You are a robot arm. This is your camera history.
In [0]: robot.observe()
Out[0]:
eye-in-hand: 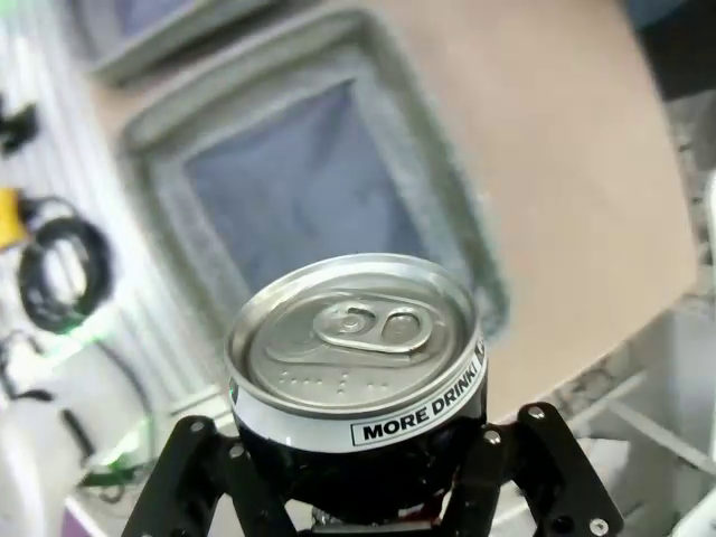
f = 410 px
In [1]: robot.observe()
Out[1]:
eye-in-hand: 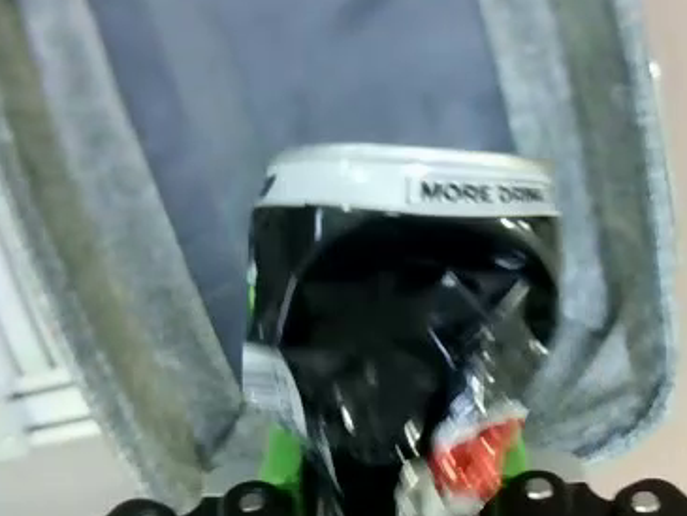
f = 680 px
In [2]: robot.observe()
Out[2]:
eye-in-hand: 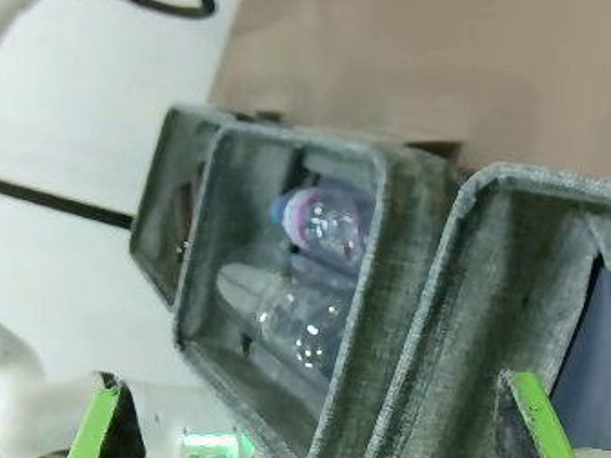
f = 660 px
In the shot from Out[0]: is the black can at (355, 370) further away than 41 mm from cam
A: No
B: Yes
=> B
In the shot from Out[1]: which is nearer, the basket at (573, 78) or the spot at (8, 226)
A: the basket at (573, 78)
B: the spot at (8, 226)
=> B
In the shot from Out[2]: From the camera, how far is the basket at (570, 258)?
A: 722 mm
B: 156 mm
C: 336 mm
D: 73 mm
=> C
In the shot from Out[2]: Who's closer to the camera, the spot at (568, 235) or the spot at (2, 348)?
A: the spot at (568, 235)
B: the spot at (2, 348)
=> A
